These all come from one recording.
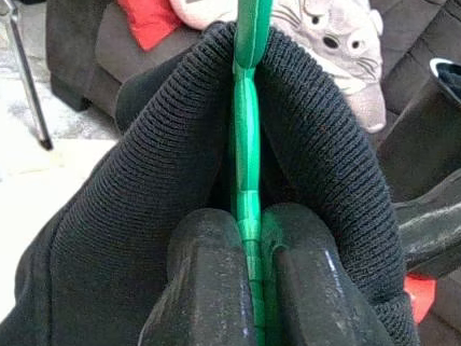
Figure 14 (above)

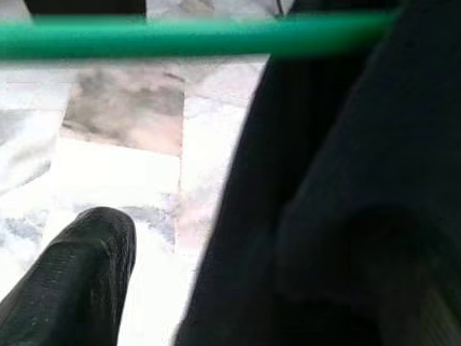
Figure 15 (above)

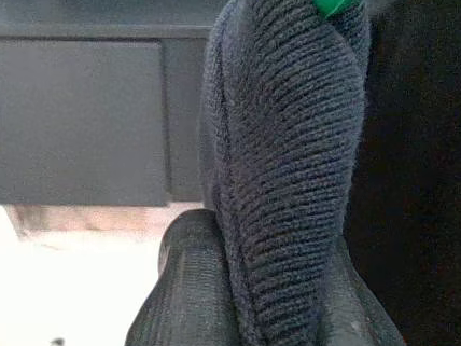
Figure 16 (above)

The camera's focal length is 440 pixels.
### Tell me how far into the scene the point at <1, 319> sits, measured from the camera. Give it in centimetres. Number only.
83.6

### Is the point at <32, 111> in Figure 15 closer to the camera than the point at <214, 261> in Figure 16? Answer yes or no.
no

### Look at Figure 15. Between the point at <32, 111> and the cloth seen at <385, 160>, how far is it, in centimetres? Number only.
116.0

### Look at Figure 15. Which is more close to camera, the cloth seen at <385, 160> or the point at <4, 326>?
point at <4, 326>

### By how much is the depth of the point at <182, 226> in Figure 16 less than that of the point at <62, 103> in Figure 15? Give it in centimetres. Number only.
104.8

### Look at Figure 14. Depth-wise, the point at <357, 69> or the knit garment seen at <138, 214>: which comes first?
knit garment seen at <138, 214>

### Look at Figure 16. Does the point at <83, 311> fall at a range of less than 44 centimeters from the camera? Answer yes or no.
no

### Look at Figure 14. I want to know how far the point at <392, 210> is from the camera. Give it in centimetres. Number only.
10.1

